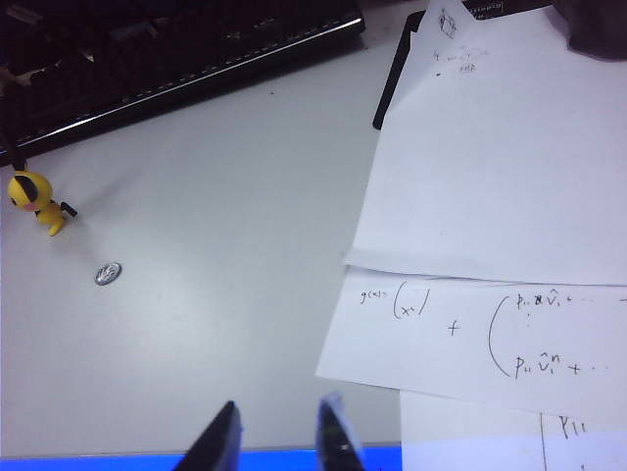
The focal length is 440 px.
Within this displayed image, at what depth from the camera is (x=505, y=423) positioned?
17.5 centimetres

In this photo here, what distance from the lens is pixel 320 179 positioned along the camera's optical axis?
0.321 m

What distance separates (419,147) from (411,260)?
0.339ft

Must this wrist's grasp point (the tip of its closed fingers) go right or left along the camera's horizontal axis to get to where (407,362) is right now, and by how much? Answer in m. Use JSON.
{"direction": "right", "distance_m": 0.049}

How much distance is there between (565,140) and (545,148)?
14 millimetres

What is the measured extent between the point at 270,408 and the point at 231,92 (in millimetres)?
345

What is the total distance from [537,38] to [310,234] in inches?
10.40

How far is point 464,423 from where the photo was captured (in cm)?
17.9

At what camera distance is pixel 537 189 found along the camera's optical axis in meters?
0.257

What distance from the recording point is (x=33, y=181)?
34.0cm

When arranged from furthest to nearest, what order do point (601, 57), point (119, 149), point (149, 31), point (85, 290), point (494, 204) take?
point (149, 31) > point (119, 149) > point (601, 57) > point (85, 290) > point (494, 204)

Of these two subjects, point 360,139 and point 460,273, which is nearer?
point 460,273

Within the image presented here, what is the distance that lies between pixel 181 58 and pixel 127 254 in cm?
23.8

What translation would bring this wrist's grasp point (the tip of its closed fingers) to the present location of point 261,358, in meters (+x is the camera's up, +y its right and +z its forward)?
(-0.027, -0.021, 0.133)

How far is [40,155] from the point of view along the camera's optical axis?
18.59 inches

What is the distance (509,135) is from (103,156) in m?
0.361

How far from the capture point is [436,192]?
27.9 centimetres

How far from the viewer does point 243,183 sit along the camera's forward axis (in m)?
0.341

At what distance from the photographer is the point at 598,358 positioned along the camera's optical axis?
18.2 cm

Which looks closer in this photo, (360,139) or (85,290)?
(85,290)

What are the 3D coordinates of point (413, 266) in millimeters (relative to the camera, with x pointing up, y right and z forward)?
(-18, 52, 243)

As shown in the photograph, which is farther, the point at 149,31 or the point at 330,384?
the point at 149,31

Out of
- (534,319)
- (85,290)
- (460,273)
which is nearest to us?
(534,319)

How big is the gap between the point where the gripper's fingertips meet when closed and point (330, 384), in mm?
119

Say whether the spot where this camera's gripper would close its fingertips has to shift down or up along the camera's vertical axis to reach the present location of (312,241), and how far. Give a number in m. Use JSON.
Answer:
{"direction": "up", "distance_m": 0.032}

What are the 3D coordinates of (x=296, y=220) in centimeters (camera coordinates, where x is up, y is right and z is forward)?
(0.9, -1.5, 29.6)

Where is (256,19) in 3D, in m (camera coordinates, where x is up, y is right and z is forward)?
(0.228, -0.067, 0.475)
